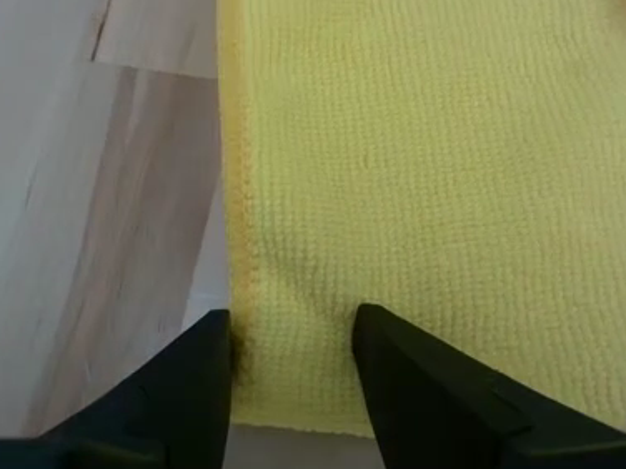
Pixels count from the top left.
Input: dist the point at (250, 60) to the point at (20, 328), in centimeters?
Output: 7 centimetres.
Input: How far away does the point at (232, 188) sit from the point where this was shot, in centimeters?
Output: 11 centimetres.
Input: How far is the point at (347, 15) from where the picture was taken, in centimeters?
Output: 12 centimetres.
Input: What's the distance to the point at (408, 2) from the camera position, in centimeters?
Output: 12 centimetres.
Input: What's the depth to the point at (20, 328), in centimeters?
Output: 10 centimetres.
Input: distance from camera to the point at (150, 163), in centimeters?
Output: 10 centimetres.
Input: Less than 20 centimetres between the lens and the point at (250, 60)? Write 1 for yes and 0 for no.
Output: 1
